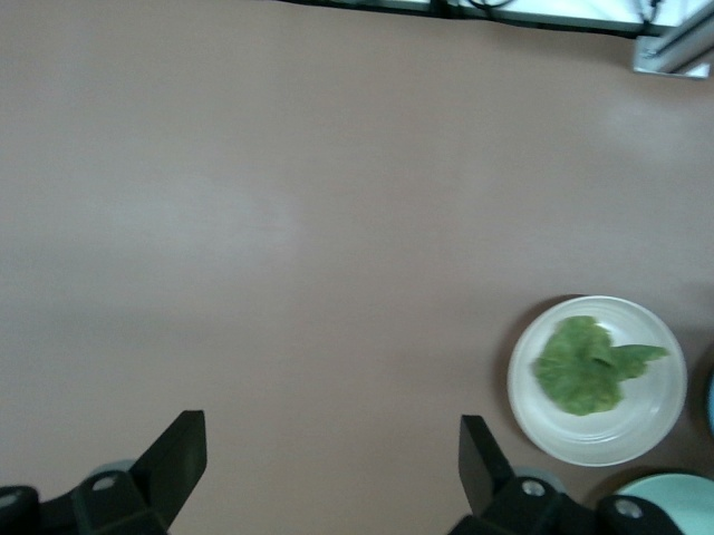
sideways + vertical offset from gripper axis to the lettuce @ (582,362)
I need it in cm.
right: 26.9 cm / down: 7.3 cm
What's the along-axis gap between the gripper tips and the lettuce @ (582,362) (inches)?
13.1 in
